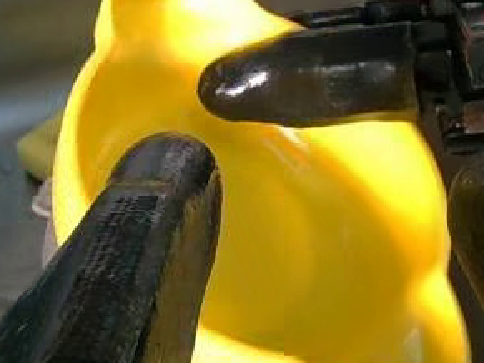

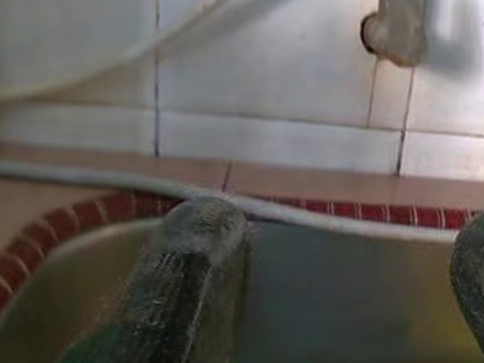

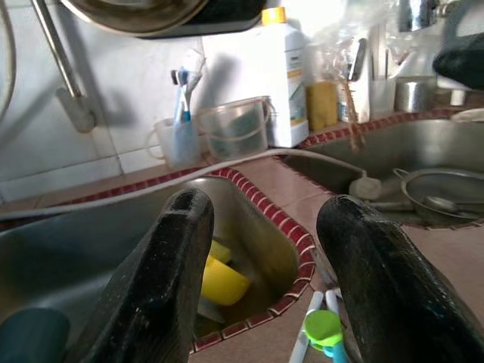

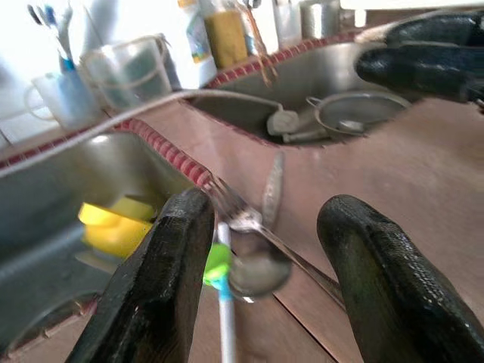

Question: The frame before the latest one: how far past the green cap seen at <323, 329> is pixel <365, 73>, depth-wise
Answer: 0.394 m

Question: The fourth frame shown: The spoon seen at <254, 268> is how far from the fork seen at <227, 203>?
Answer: 0.072 m

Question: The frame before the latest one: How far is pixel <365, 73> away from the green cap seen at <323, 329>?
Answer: 0.531 m

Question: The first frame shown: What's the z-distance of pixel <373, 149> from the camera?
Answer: 0.209 m

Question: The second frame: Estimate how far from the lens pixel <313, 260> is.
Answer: 0.389 m

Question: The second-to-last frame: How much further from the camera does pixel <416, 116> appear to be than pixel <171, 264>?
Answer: 0.588 m

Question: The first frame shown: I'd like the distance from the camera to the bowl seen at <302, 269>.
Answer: 0.218 m

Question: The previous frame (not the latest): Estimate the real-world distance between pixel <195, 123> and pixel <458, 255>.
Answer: 0.399 m

